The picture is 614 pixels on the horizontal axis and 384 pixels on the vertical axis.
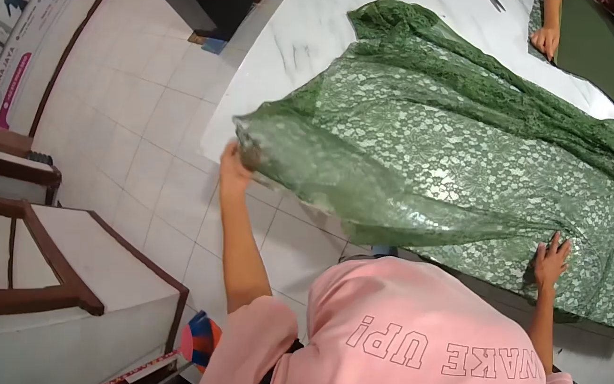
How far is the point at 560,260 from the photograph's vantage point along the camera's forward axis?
1.523ft

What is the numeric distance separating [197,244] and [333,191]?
1288 mm

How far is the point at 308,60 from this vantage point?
71.4 centimetres

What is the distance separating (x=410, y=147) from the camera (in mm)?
633

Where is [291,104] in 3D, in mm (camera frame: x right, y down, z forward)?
(-42, -217, 697)

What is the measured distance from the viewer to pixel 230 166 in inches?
23.05

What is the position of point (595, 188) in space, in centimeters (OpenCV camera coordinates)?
(77.2, -0.3, 48.7)

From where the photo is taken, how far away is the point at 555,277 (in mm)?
444

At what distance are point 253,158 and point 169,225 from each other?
1.324m

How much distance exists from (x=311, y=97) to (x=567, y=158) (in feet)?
2.327

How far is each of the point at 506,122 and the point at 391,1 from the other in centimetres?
46.3

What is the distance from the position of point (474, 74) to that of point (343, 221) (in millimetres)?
488

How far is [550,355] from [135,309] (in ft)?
4.710

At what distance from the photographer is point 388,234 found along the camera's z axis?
595mm

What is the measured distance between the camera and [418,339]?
0.677 ft

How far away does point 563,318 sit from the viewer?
0.534 meters

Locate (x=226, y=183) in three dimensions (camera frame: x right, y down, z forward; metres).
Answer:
(-0.164, -0.016, 0.570)

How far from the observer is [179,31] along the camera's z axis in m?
1.771
